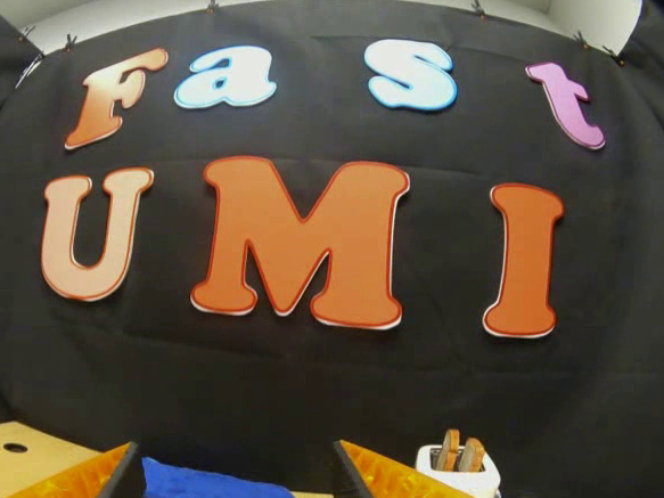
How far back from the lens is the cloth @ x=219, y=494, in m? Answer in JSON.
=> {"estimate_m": 0.474}
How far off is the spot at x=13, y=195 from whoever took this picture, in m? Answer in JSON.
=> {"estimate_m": 0.666}
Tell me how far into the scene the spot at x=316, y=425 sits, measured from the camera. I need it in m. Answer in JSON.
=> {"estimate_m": 0.574}
